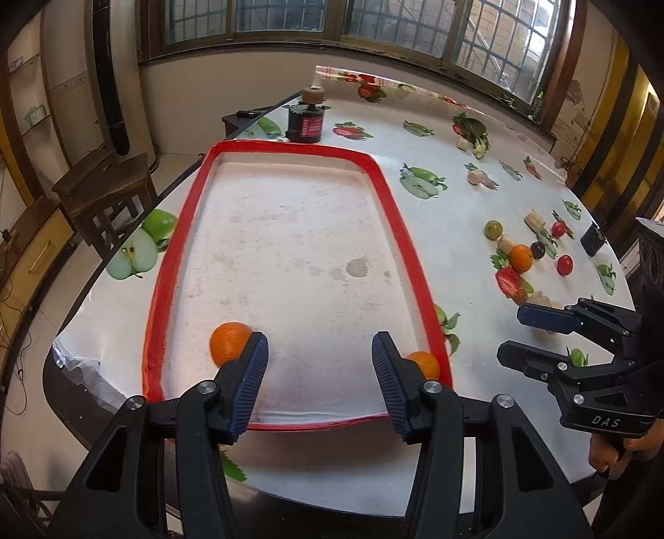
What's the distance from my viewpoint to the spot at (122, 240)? 0.200 meters
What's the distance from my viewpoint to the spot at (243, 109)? 1.339 meters
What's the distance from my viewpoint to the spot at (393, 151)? 0.397 meters
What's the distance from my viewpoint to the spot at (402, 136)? 0.449 meters
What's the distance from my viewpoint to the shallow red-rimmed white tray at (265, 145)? 0.287 meters
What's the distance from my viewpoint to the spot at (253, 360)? 0.098 meters
